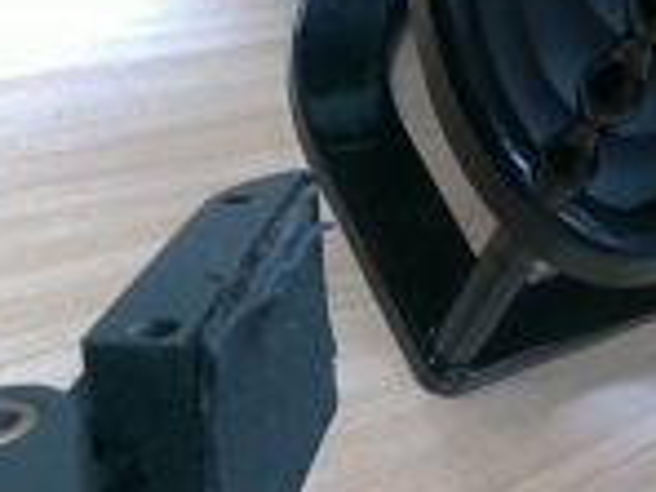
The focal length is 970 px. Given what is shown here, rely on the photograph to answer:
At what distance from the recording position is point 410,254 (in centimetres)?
35.3

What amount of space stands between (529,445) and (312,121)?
0.488ft

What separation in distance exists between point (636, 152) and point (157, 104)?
187 millimetres

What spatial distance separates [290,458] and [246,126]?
0.299 m

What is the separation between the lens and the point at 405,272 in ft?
1.144

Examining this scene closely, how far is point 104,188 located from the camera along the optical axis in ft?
1.179

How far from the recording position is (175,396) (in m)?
0.078

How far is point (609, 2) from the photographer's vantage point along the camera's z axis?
0.277 m

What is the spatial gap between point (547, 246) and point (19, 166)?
192mm

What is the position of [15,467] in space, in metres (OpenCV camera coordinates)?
(-0.021, 0.015, 0.073)

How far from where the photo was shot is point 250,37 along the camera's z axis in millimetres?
412

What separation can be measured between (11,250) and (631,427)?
0.725 ft

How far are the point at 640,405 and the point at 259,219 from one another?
287 mm

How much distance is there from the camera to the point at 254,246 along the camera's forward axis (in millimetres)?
92

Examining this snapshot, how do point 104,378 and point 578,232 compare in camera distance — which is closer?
point 104,378

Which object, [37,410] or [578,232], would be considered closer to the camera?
[37,410]

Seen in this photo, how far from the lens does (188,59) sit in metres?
0.399

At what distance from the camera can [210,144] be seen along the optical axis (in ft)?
1.241

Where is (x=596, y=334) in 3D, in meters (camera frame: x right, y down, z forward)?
(0.102, 0.034, 0.356)

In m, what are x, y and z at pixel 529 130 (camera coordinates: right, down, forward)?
(0.054, -0.031, 0.256)
